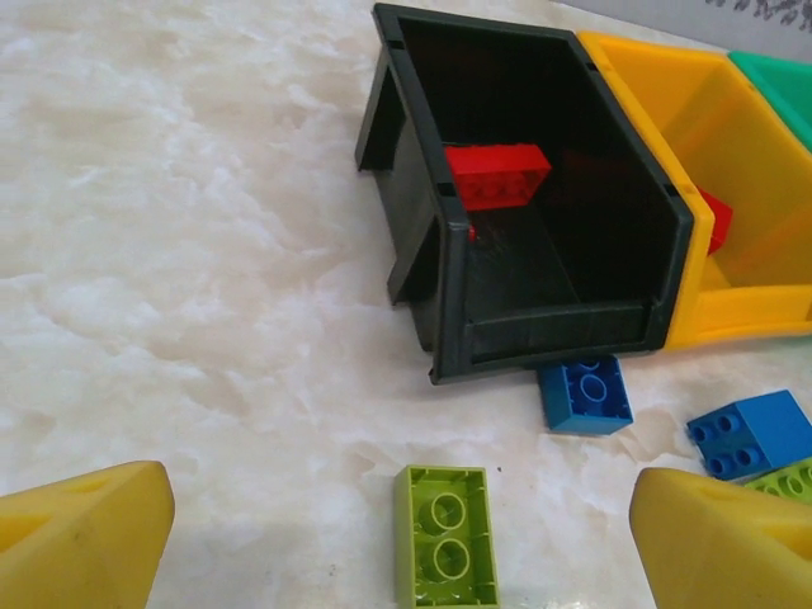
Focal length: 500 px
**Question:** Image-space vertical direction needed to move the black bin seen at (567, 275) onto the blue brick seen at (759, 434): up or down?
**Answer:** Down.

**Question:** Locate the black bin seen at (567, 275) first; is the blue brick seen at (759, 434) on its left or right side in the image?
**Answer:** Right.

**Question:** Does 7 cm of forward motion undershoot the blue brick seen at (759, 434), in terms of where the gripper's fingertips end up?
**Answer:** Yep.

